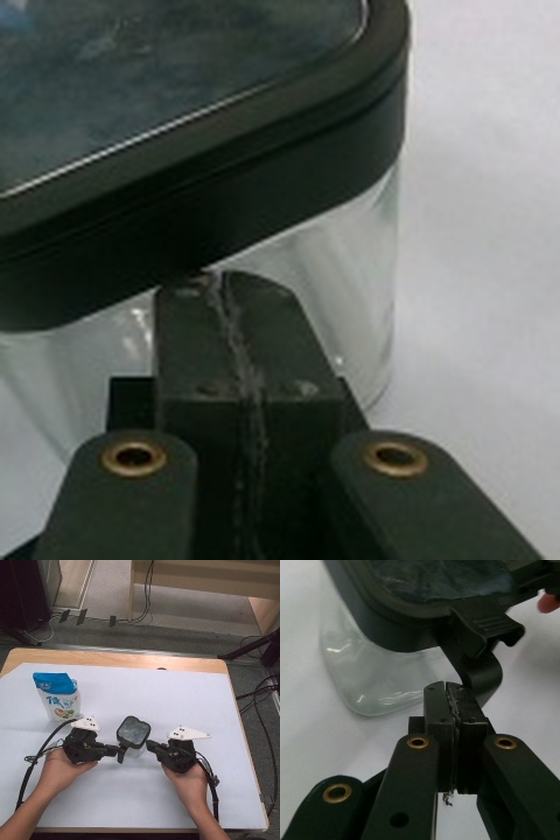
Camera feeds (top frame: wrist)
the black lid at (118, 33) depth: 0.10 meters
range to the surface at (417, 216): 0.19 meters
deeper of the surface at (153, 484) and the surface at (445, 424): the surface at (445, 424)
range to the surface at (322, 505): 0.08 meters
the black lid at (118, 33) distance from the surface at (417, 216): 0.11 meters
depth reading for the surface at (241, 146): 0.09 meters
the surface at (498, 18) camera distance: 0.24 meters
